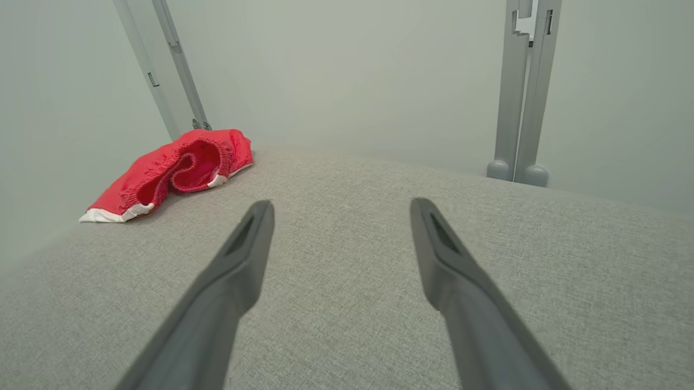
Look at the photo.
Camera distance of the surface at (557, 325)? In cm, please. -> 22 cm
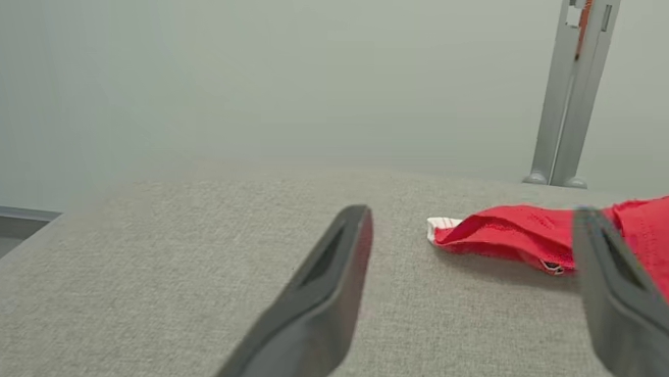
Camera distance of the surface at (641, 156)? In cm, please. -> 69 cm
